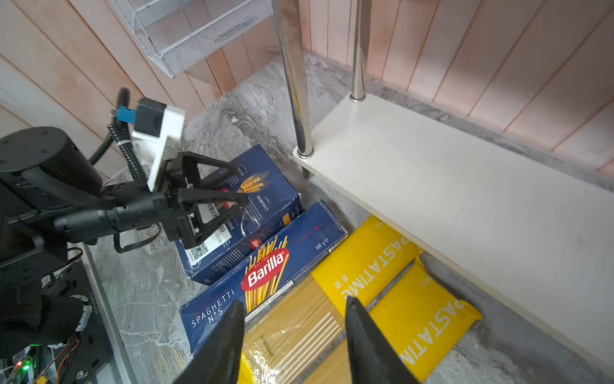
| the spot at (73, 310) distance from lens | 33 cm |
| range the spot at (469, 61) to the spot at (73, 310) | 79 cm |
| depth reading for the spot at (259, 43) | 62 cm |
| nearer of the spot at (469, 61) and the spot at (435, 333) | The spot at (435, 333) |
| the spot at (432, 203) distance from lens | 30 cm |
